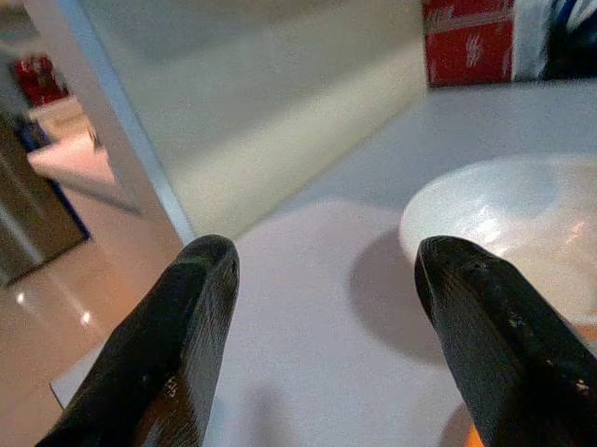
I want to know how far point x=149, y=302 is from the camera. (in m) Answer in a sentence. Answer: Measured from the camera, point x=149, y=302 is 0.068 m away.
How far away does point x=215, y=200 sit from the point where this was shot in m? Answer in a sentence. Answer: Looking through the camera, point x=215, y=200 is about 0.442 m away.
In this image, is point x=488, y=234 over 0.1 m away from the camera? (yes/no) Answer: Yes
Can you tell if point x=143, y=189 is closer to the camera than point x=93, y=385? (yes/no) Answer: No
